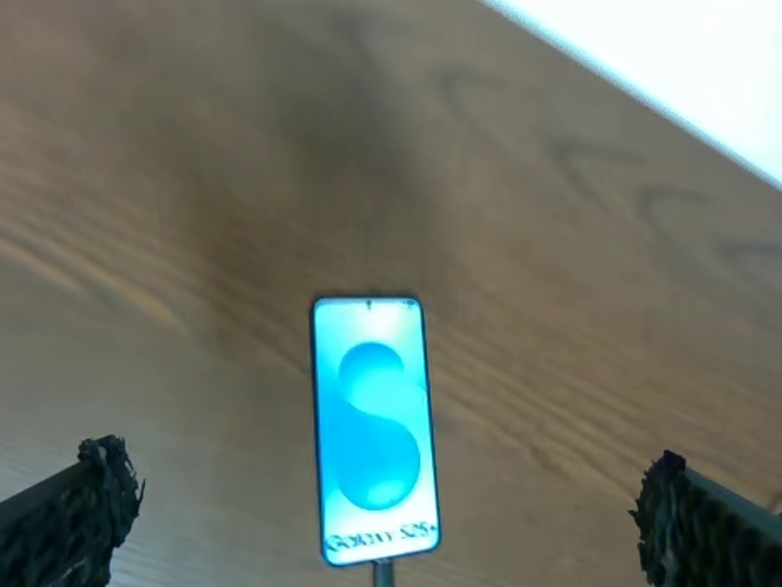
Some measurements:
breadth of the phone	7.4 centimeters
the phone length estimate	15.7 centimeters
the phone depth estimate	32.2 centimeters
